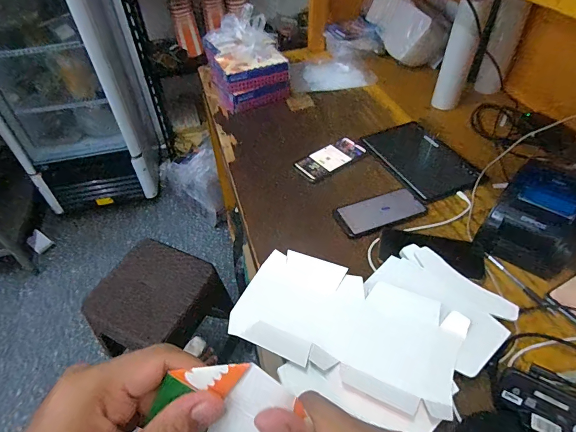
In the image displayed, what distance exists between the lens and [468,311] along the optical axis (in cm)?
53.1

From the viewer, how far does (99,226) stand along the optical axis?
171.4 centimetres

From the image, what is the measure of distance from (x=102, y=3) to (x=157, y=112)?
0.530m

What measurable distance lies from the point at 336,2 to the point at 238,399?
3.984 feet

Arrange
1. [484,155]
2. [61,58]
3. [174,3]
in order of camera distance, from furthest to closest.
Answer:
1. [174,3]
2. [61,58]
3. [484,155]

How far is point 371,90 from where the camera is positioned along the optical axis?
1.042 m

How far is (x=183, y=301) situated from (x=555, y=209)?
81.4 centimetres

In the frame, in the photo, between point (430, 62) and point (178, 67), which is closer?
point (430, 62)

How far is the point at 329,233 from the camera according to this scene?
67.8cm

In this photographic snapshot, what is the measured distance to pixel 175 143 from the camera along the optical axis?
6.107 feet

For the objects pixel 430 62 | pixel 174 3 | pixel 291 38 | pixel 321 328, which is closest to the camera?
pixel 321 328

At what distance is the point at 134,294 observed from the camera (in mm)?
930

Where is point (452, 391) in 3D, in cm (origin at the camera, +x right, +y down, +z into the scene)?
(20.9, 22.5, 47.4)

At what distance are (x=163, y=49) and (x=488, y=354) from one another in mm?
1650

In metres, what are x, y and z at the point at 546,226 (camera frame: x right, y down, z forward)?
(0.403, 0.018, 0.590)

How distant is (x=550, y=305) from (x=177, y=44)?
65.22 inches

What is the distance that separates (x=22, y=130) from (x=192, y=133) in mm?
733

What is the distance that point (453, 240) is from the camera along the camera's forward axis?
666 mm

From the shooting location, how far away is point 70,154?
1.620 meters

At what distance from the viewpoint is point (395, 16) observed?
3.472ft

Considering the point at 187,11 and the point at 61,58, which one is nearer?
the point at 61,58

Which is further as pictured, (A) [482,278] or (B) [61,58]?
(B) [61,58]

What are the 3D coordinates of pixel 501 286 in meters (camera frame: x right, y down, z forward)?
(0.340, 0.113, 0.600)
